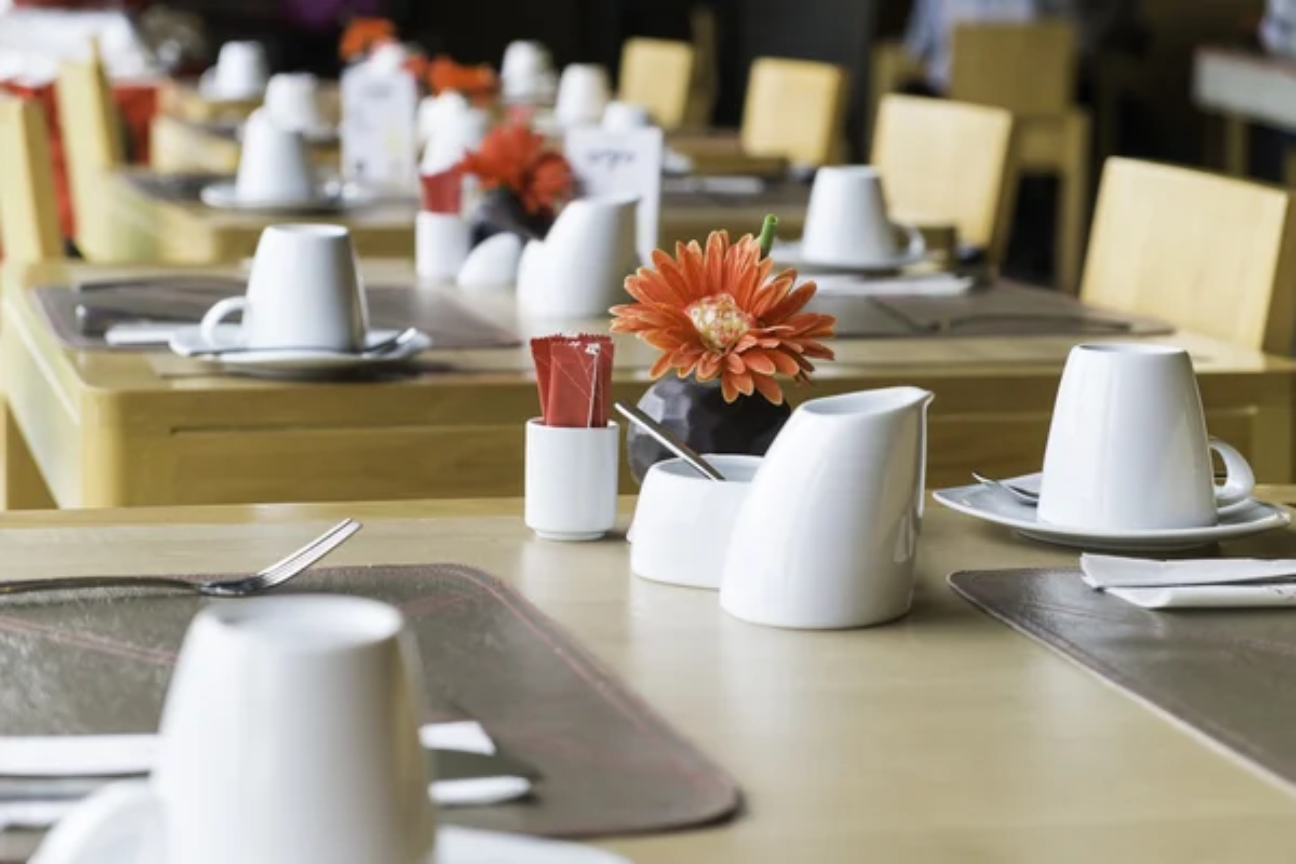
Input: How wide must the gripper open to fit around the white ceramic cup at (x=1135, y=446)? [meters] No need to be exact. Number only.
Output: 0.09
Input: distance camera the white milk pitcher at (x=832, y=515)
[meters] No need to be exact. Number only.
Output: 1.53
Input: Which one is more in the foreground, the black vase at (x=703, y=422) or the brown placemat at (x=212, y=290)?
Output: black vase
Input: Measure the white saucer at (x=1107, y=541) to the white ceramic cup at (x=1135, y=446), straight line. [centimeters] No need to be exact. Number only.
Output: 5
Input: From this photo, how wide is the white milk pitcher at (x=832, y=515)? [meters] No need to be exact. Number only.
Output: 0.07
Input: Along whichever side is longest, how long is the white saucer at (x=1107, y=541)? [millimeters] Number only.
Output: 161
